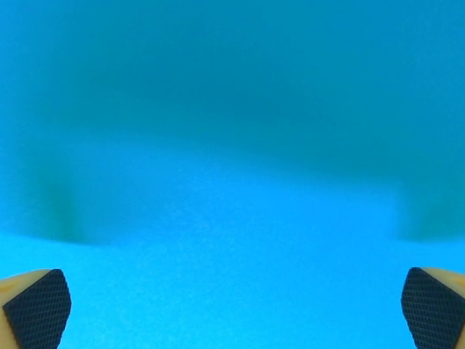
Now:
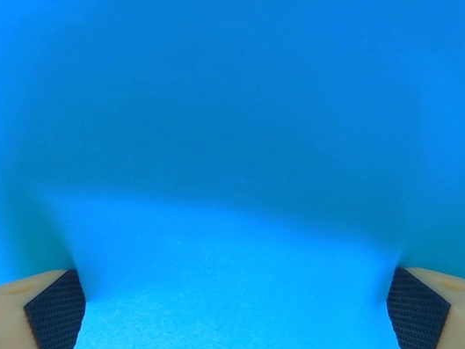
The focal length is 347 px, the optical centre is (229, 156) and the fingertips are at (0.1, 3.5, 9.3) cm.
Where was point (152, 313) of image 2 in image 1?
[150, 277]
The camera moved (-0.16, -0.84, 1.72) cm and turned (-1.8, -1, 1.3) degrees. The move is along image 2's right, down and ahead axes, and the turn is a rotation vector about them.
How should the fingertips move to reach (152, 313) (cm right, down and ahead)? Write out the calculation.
In image 1: (150, 277)
Lens distortion: small
With the camera's turn undone = (150, 277) rotated by (1.8, 1, -1.3) degrees = (160, 266)
Shift in y = 266 - 313 = -47 px
Pixels from centre = 266 - 156 = 110 px
Depth = (focal length * move down - pixels from centre * move ahead) / shift = (347 * (-0.84) - 110 * 1.72) / (-47) = (-291.48 - 189.2) / (-47) = -480.68 / (-47) = 10.2 cm
Right of the camera = (x - centre x) * depth / focal length = (152 - 229) * 10.2 / 347 = -2.3 cm
Down from the camera = (y - centre y) * depth / focal length = (313 - 156) * 10.2 / 347 = 4.6 cm
Offset = (right, down, depth) - fingertips = (-2.3, 4.6, 10.2) - (0.1, 3.5, 9.3) = (-2.4, 1.1, 0.9) cm
Would closing now pinch that exact spot? maybe
